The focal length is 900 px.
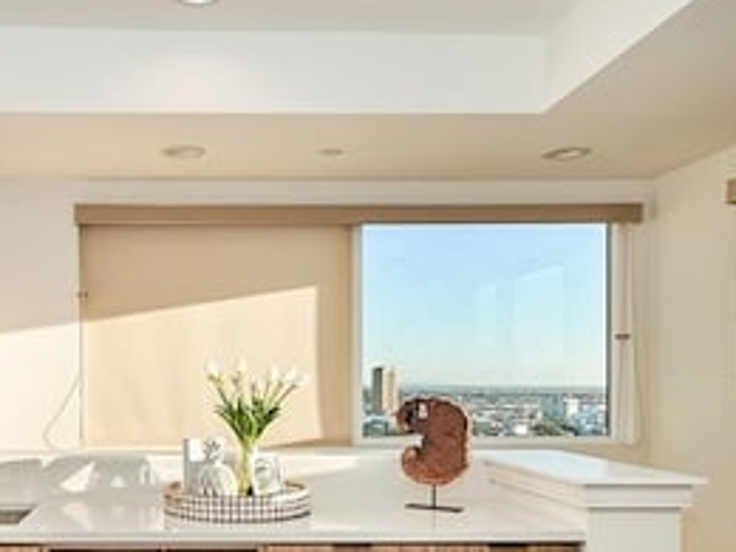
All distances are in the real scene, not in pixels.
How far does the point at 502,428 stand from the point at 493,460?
933mm

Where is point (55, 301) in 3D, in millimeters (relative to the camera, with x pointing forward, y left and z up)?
(3488, 1255, -95)

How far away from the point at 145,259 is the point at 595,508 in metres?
2.02

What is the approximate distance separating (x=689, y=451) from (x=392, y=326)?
1254 millimetres

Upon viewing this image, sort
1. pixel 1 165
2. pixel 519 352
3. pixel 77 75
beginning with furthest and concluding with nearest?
pixel 519 352
pixel 1 165
pixel 77 75

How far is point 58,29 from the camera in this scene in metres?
2.77

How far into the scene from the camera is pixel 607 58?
2732 mm

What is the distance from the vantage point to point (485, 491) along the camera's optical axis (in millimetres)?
3303

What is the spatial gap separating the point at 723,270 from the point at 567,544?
1.68 m

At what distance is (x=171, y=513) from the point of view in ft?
8.07

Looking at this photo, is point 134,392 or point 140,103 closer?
point 140,103

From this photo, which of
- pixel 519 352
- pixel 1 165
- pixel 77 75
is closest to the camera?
pixel 77 75

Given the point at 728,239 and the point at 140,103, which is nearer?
the point at 140,103

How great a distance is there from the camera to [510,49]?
3107mm

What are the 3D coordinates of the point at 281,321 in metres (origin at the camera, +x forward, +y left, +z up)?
(3.72, 0.36, -0.19)

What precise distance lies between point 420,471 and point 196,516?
79cm

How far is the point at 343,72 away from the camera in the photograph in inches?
118

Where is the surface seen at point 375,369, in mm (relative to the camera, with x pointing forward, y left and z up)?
(3842, -16, -396)

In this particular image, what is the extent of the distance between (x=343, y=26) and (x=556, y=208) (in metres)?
1.45

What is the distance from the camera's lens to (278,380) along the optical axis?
9.67 feet

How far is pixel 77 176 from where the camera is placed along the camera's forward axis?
3555 mm

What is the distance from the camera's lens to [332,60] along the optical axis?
2987 mm

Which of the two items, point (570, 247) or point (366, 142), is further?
point (570, 247)
